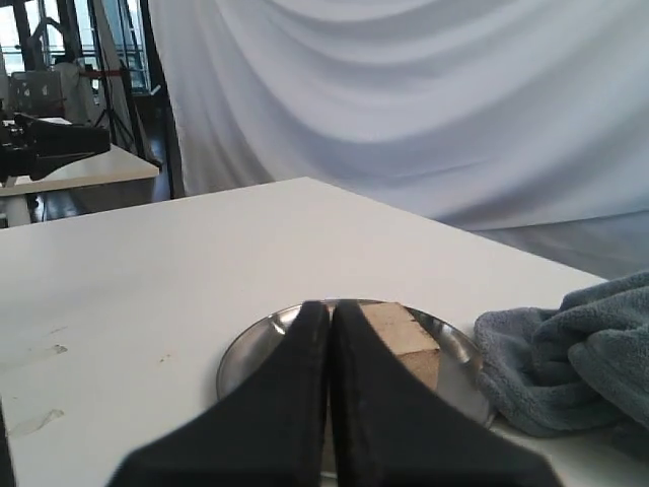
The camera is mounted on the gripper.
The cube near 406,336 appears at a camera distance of 0.42 metres.
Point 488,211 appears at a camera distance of 1.39 metres.
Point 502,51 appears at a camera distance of 1.23 metres.
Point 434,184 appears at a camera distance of 1.50 metres.
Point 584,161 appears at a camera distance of 1.16 metres.
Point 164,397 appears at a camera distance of 0.47 metres.
